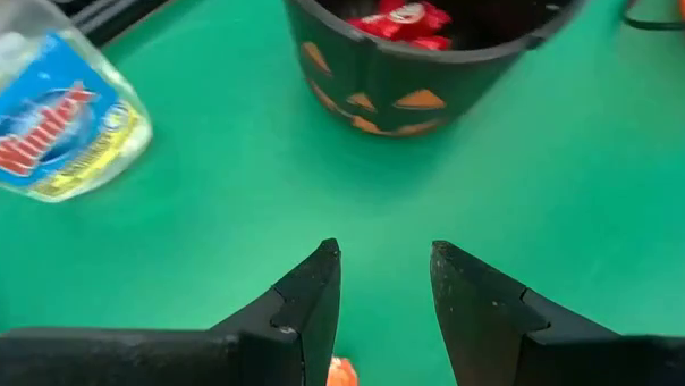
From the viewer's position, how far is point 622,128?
32.1 centimetres

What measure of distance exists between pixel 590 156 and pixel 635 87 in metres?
0.09

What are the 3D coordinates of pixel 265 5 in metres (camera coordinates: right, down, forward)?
(-0.070, -0.172, 0.335)

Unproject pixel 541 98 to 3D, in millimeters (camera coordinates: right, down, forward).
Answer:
(176, -84, 325)

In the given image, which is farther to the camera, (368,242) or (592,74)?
(592,74)

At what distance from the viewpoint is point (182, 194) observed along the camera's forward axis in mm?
282

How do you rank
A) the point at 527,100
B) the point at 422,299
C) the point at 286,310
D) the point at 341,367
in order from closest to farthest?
1. the point at 286,310
2. the point at 341,367
3. the point at 422,299
4. the point at 527,100

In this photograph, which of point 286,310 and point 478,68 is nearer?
point 286,310

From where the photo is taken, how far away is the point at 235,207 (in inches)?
11.10

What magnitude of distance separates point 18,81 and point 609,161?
40.9cm

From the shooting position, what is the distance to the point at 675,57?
0.34 metres

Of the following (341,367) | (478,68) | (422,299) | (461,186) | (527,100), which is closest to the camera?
(478,68)

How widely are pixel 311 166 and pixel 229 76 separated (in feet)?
0.35

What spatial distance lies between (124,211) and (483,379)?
28.3 centimetres

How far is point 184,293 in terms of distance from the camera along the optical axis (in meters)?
0.26

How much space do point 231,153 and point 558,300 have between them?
0.28m

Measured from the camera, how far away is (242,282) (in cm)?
26.7

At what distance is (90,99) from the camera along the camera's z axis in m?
0.21

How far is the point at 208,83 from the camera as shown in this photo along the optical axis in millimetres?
310

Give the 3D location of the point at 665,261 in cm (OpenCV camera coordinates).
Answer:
(25.6, 5.5, 29.0)

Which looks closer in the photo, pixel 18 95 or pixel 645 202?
pixel 18 95

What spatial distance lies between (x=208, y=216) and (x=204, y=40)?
6.25 inches

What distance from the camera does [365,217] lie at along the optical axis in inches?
11.24
